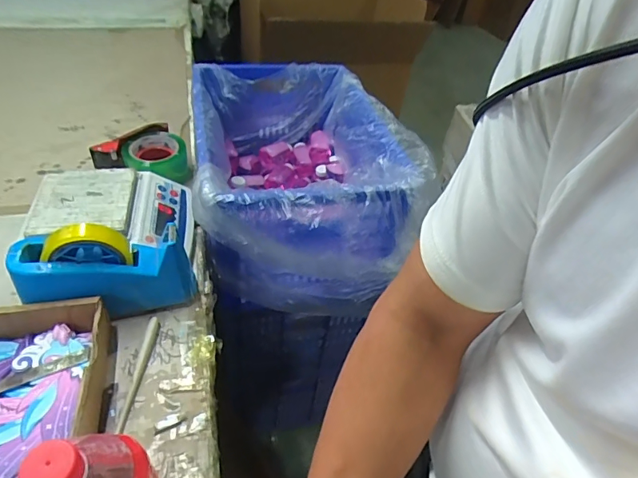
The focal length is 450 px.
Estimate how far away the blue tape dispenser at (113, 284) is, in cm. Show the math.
Edges: (9, 276), (196, 280)
Real span: about 23.8 cm
Span in pixels = sqrt((196 - 9)^2 + (280 - 276)^2) = 187 px
Distance = focal length * real span / span in pixels = 450 * 23.8 / 187 = 57.3 cm
